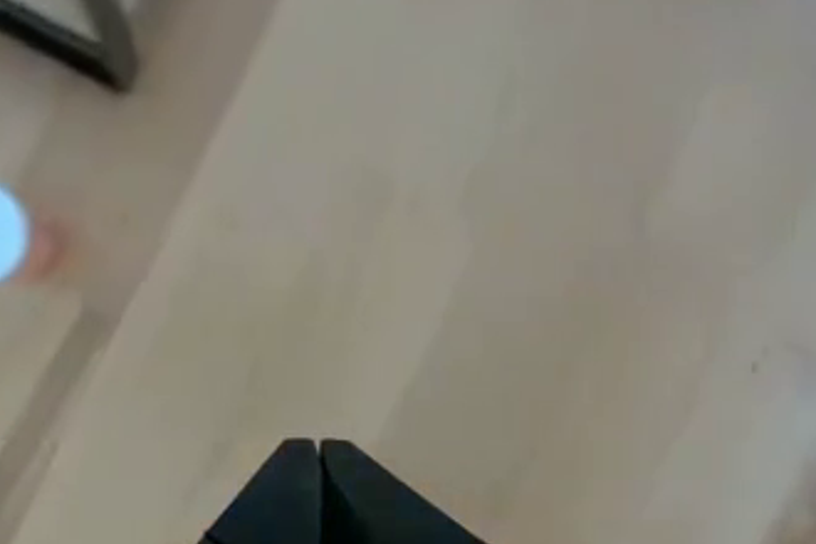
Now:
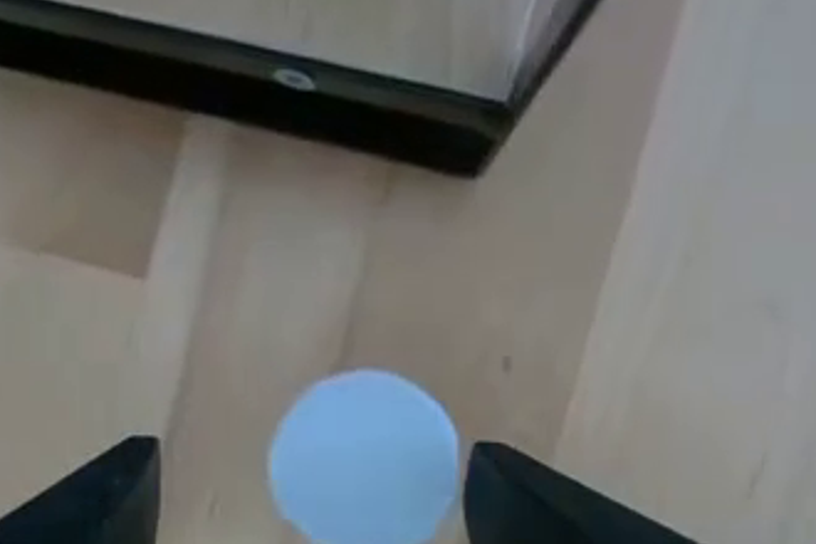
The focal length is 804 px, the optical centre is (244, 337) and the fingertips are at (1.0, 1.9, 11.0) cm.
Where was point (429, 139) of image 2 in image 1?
[91, 61]
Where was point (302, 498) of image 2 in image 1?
out of view
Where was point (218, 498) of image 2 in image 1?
out of view
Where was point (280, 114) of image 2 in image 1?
[2, 21]
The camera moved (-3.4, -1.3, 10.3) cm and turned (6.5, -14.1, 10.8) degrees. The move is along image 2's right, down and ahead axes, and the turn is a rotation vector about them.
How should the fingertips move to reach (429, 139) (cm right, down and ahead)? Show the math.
In image 1: (91, 61)
Lens distortion: small
Without the rotation = (91, 61) rotated by (-6.5, 14.1, -10.8) degrees = (253, 178)
Shift in x = 253 - 429 = -176 px
Pixels from centre = 253 - 244 = 9 px
Depth = (focal length * move right - pixels from centre * move ahead) / shift = (804 * (-3.4) - 9 * 10.3) / (-176) = (-2733.6 - 92.7) / (-176) = -2826.3 / (-176) = 16.1 cm
Right of the camera = (x - centre x) * depth / focal length = (429 - 244) * 16.1 / 804 = 3.7 cm
Down from the camera = (y - centre y) * depth / focal length = (139 - 337) * 16.1 / 804 = -4.0 cm
From the fingertips = (right, down, depth) - fingertips = (3.7, -4.0, 16.1) - (1.0, 1.9, 11.0) = (2.7, -5.9, 5.1) cm
Between the fingers? no
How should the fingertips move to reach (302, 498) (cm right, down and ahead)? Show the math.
In image 1: out of view, so can't triangulate
Depth ~ 11.5 cm
Right of the camera = (x - centre x) * depth / focal length = (302 - 244) * 11.5 / 804 = 0.8 cm
Down from the camera = (y - centre y) * depth / focal length = (498 - 337) * 11.5 / 804 = 2.3 cm
From the fingertips = (right, down, depth) - fingertips = (0.8, 2.3, 11.5) - (1.0, 1.9, 11.0) = (-0.2, 0.4, 0.5) cm
Between the fingers? yes
